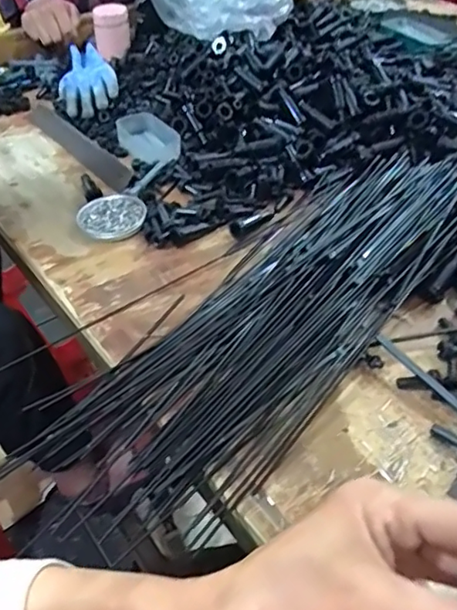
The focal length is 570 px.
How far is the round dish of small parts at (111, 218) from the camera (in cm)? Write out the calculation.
Endpoints: (77, 226), (147, 209)
True span ≈ 9.4 cm
Span in pixels = √((147 - 77)² + (226 - 209)²) = 72 px
Depth = focal length · true span / span in pixels = 570 · 9.4 / 72 = 74.4 cm
